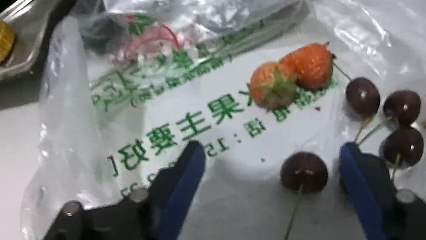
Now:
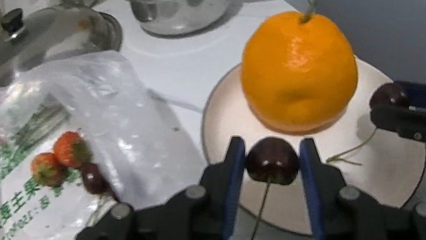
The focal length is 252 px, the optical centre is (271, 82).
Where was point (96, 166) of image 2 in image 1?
[370, 84]
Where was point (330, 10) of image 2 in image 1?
out of view
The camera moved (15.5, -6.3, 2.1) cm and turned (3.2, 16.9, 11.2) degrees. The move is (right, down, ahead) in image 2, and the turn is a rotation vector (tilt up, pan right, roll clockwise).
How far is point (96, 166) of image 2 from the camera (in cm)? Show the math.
In image 1: (370, 84)
Lens distortion: too large to triangulate
Depth by eye ~ 15.5 cm
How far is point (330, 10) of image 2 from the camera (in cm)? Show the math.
In image 1: out of view, so can't triangulate
Depth by eye ~ 54.6 cm
